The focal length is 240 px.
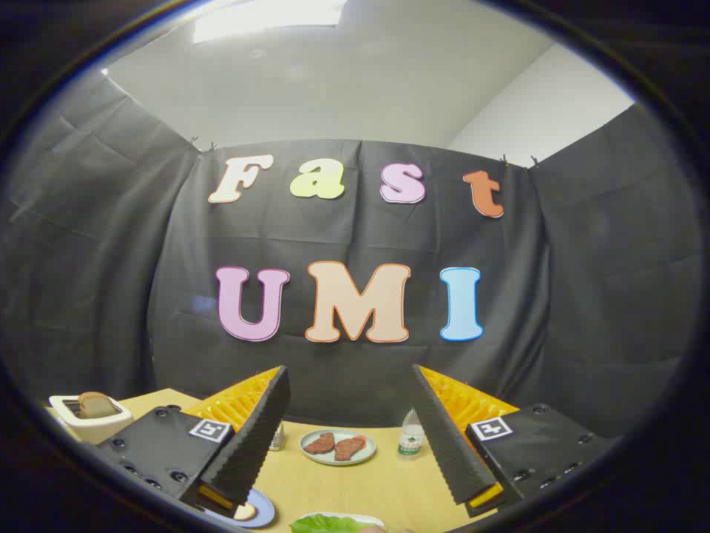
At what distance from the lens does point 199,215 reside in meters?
0.876

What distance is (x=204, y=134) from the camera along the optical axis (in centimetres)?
158.8

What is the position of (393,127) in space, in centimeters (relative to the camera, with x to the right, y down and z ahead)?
(33.5, -139.6, 177.6)

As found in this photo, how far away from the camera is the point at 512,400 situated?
0.691 meters

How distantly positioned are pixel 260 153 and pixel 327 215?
519mm

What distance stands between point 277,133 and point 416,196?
65.06 inches

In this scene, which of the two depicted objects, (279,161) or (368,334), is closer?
(368,334)

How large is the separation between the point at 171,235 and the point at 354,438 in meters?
1.139

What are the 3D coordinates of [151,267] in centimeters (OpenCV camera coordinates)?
(-88.6, -0.7, 77.8)

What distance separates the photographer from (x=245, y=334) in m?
0.767

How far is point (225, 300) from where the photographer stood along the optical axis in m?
0.793

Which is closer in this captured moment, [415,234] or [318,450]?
[318,450]

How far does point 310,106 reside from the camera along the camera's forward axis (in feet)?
4.968

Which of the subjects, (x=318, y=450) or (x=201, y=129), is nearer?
(x=318, y=450)

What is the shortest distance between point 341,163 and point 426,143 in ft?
4.903

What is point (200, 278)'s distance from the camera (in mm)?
812

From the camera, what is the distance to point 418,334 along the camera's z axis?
0.781 metres
